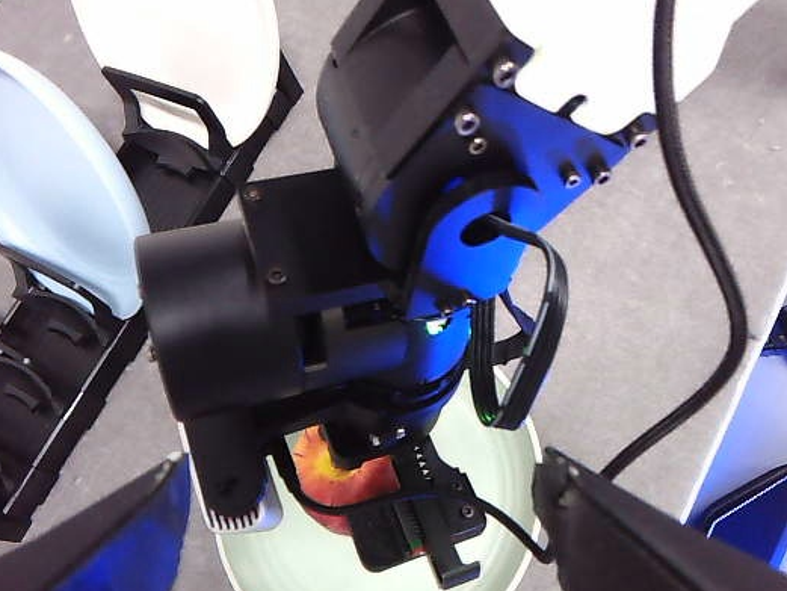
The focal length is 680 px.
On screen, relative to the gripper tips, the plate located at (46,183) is higher.
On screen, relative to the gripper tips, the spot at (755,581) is lower.
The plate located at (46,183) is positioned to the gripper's left.
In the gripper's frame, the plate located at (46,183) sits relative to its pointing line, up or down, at 0.002 m up.
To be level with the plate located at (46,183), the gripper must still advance 0.376 m.
